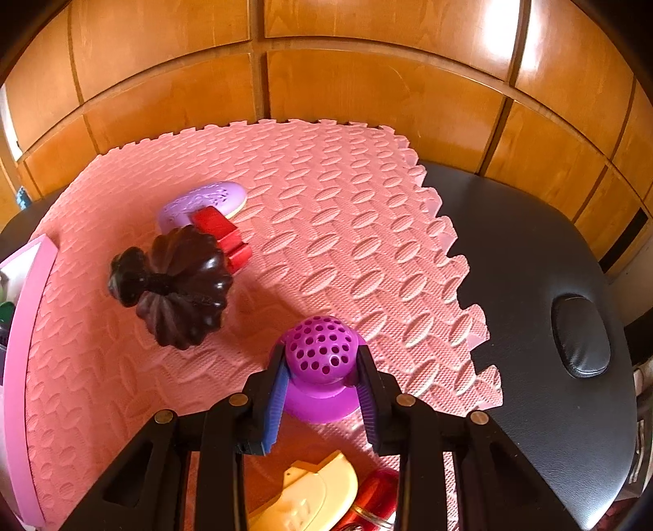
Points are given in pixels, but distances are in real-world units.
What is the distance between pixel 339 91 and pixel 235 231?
0.296 metres

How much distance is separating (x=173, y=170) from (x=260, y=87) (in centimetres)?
18.3

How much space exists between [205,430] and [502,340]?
18.5 centimetres

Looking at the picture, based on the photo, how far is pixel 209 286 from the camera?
0.108 meters

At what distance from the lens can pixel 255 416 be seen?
7.2cm

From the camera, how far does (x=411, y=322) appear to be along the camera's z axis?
0.148 metres

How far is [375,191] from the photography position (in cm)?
22.1

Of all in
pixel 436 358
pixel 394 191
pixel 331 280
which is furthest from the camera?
pixel 394 191

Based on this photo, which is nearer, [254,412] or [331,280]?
[254,412]

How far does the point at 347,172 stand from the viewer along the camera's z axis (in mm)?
236

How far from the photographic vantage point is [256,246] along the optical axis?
0.176 metres

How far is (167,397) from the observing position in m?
0.113

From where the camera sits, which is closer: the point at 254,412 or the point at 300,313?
the point at 254,412

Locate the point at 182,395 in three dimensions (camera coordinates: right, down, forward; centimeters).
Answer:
(-7.8, 6.1, 11.5)

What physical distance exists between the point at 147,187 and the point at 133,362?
0.206 metres

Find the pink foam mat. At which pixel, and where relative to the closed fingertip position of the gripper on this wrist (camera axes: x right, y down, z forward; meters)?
(346, 212), offset (0.019, -0.097, 0.072)

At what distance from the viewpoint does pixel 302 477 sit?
7.6 centimetres

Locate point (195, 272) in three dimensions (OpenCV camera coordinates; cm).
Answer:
(-5.9, -0.6, 10.7)
